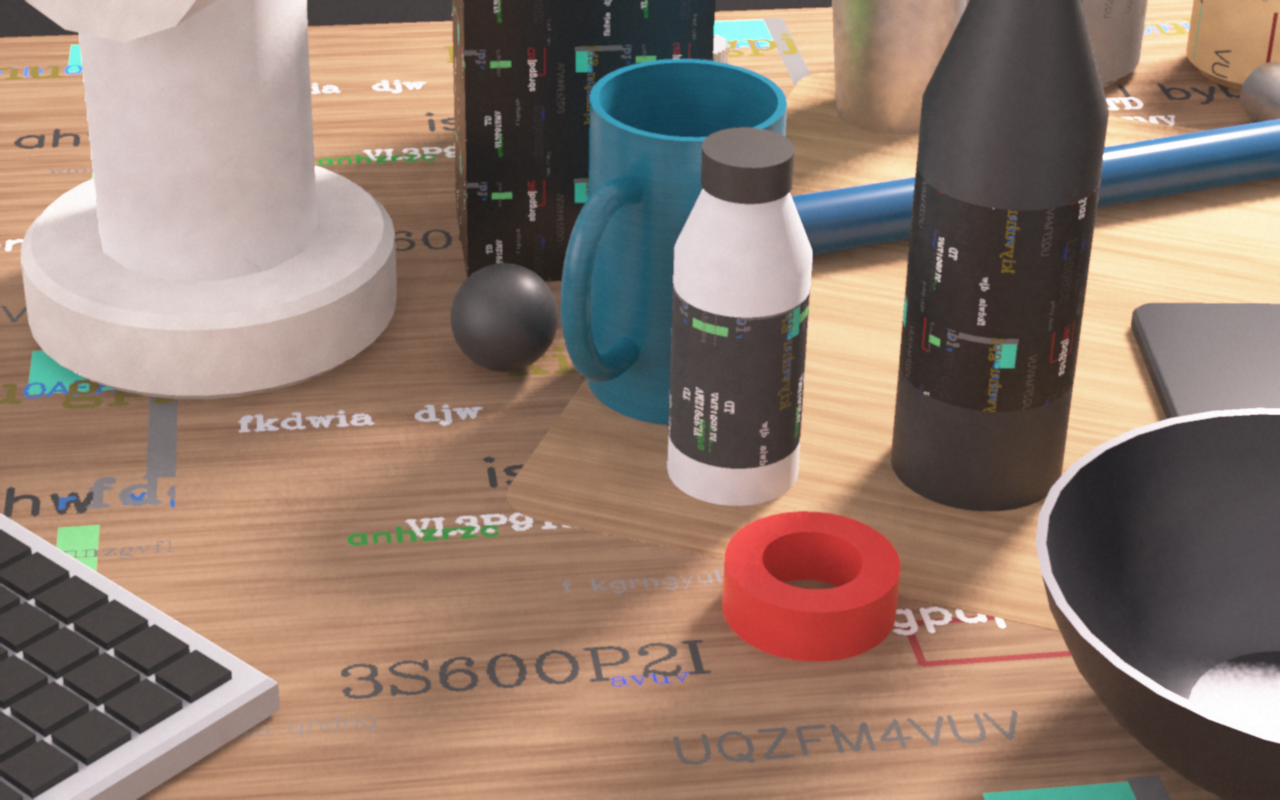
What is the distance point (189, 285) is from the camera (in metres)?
0.90

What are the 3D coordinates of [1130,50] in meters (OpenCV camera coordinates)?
(0.226, -0.161, 1.143)

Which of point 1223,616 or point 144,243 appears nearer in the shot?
point 1223,616

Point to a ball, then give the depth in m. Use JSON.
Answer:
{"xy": [504, 317], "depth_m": 0.893}

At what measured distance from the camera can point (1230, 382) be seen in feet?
2.98

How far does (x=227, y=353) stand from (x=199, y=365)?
0.01 meters

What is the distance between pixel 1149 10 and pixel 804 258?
48.9 centimetres

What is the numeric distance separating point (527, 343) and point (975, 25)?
214 millimetres

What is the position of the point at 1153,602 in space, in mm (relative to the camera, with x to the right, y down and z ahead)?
(160, 63, 774)

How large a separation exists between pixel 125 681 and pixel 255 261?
221 mm

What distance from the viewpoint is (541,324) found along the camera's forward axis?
2.951 ft

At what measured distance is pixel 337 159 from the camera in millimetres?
1069

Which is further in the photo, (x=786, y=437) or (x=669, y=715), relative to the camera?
(x=786, y=437)

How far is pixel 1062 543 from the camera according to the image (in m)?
0.74

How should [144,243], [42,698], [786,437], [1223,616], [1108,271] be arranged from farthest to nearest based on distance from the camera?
[1108,271] → [144,243] → [786,437] → [1223,616] → [42,698]

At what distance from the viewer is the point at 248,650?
771mm

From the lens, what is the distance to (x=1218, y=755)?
2.175ft

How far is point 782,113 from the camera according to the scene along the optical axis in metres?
0.85
